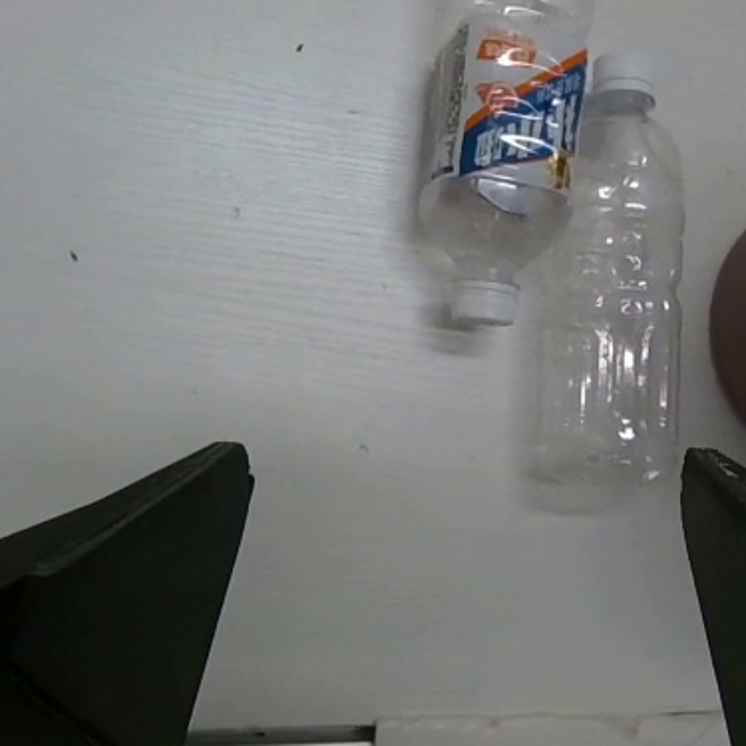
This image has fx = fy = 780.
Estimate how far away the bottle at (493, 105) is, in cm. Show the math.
Real size ≈ 6.8 cm
Edge pixels: (430, 97), (578, 116)
Size in the image = √((578 - 430)² + (116 - 97)²) = 149 px
Distance from the camera = focal length × real size / size in the image = 780 × 6.8 / 149 = 35.6 cm
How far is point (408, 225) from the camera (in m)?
0.39
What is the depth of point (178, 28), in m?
0.35
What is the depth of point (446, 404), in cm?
39.0
